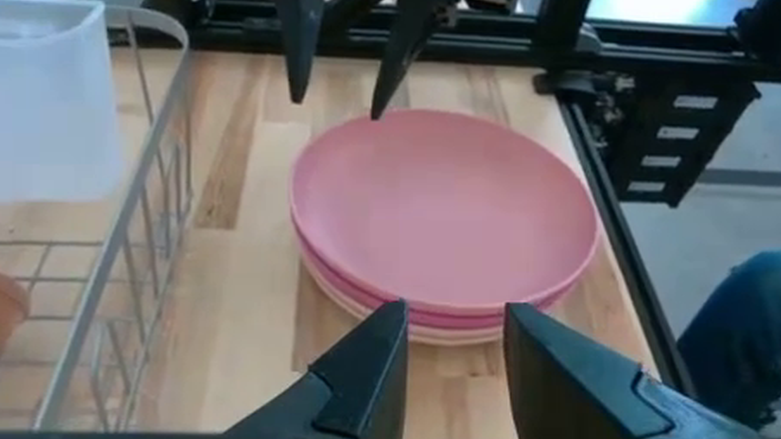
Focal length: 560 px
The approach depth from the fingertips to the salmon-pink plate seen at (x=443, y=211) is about 27.6 cm.
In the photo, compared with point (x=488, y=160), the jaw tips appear lower.
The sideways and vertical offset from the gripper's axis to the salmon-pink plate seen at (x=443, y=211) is 1.6 cm to the right and 6.5 cm down.
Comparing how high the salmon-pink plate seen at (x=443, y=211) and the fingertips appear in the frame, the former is higher.
